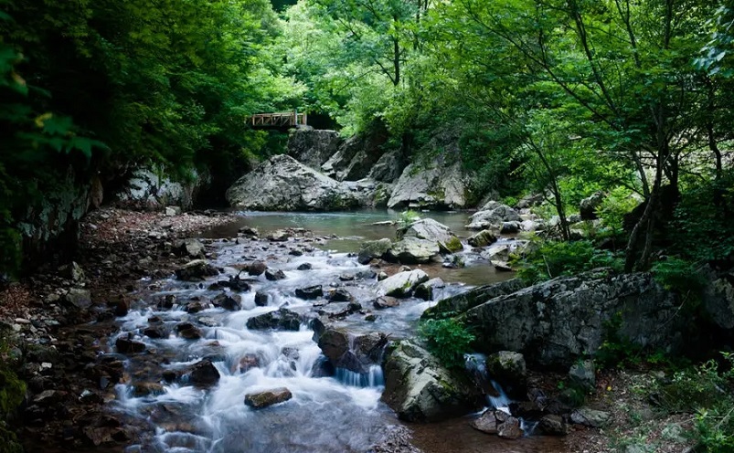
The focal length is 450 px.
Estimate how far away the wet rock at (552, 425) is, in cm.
525.4
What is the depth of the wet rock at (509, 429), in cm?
533.6
